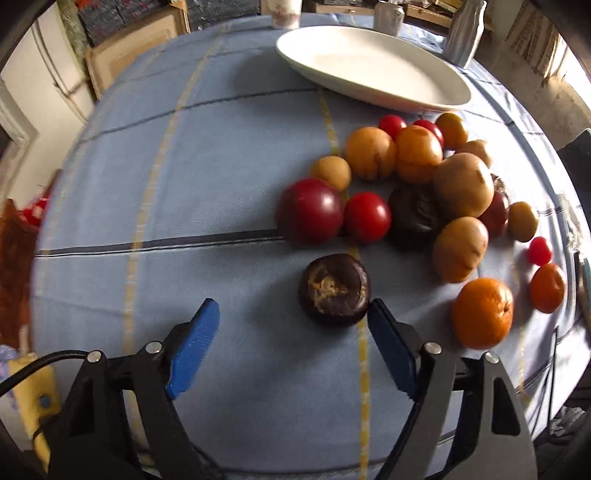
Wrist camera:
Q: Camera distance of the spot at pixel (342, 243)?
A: It's 0.142 m away.
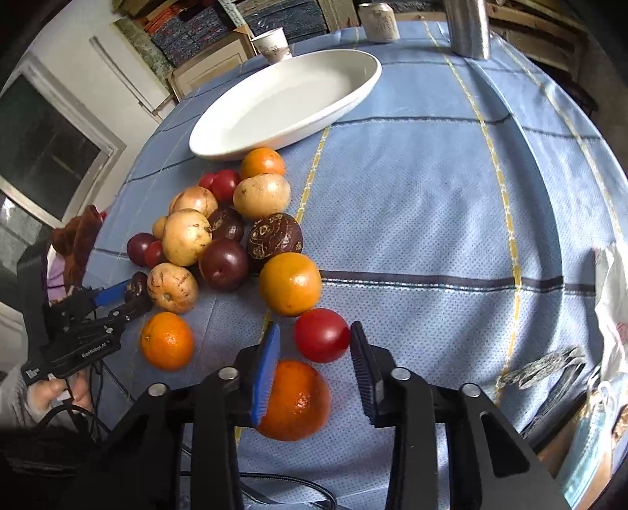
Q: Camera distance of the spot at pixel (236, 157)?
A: It's 0.205 m away.
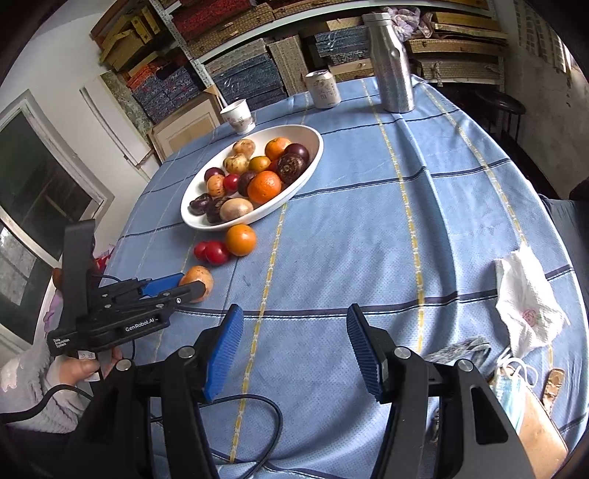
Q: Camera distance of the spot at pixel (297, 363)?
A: It's 0.186 m away.
